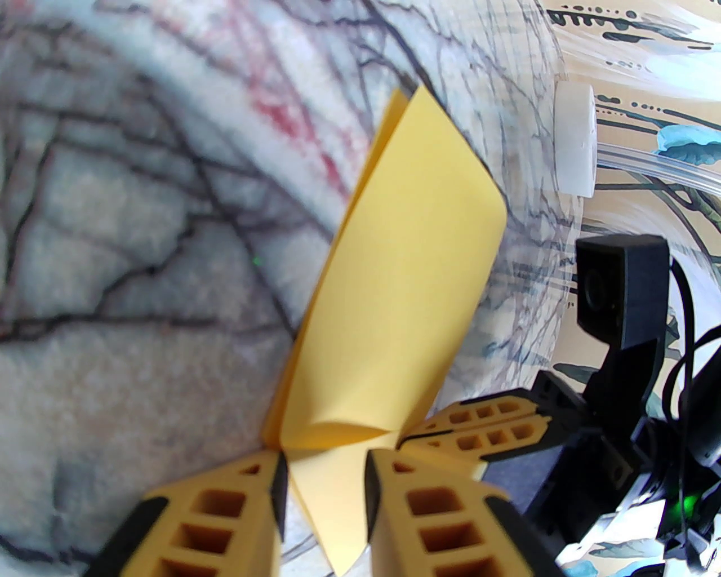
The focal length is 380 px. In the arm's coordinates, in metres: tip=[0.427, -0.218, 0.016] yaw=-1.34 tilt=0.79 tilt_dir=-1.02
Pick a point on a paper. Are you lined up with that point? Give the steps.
Paper: pixel (401, 283)
Spot straight below the gripper: (291, 441)
Gap right in the image ~ 0.043 m
Gap up in the image ~ 0.037 m
Image right, in the arm's axes = (cos(yaw), sin(yaw)) = (cos(-1.34), sin(-1.34)) = (0.229, -0.973)
Image up, in the arm's axes = (-sin(yaw), cos(yaw)) = (0.973, 0.229)
Move = gap right * image right + gap up * image up = 0.043 * (0.229, -0.973) + 0.037 * (0.973, 0.229) = (0.046, -0.033) m
Goal = tip + move = (0.427, -0.218) + (0.046, -0.033) = (0.473, -0.251) m
Distance to move = sqrt(0.046**2 + (-0.033)**2) = 0.057 m
Lined up (within 0.02 m)? 0.057 >= 0.02, so no
